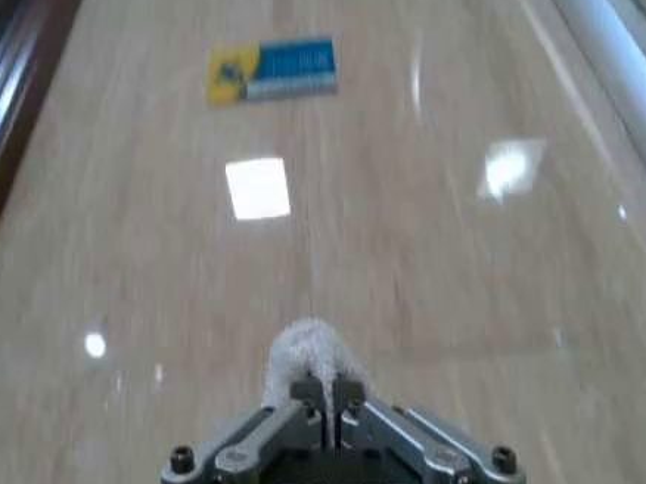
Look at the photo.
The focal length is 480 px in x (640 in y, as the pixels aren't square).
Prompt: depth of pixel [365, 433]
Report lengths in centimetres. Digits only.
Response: 16.6

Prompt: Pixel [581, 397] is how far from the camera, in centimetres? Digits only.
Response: 25.7

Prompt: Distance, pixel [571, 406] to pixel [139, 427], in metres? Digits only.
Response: 0.232

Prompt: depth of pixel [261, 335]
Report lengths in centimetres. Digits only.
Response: 28.6

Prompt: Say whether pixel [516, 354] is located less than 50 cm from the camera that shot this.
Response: yep

